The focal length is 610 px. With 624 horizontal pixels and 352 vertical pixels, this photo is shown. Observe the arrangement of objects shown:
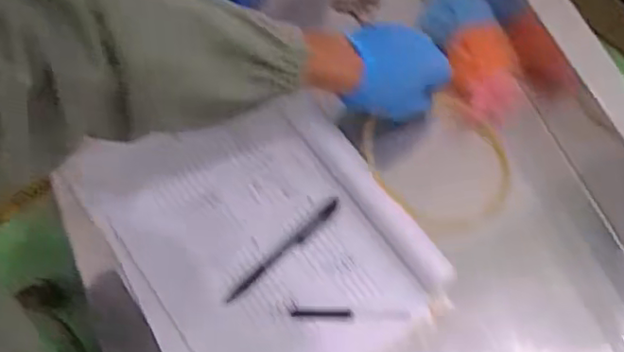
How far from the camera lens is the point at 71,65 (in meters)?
0.35

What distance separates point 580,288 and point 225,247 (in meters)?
0.34

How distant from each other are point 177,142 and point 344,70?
18.6 cm

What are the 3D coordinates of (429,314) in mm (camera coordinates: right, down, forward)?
(103, 121, 532)

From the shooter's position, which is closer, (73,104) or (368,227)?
(73,104)

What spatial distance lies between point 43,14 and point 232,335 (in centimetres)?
30.5

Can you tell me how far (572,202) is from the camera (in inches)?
23.15

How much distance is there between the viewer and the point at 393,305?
533 millimetres

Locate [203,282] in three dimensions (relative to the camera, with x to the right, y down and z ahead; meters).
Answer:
(-0.098, 0.096, 0.547)

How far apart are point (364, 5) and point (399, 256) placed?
10.84 inches

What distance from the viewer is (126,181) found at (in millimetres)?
570

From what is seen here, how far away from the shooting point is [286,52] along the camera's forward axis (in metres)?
0.45

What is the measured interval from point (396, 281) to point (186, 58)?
0.887 feet

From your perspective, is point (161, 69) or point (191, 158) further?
point (191, 158)

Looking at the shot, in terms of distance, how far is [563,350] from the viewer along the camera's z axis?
21.75 inches

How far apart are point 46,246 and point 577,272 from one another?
30.63 inches

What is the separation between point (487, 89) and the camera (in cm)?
58.8

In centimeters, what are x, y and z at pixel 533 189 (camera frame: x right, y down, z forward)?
(21.7, 1.3, 59.5)

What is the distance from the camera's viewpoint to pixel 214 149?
0.58 meters

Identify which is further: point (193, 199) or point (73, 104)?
point (193, 199)

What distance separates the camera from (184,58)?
409mm
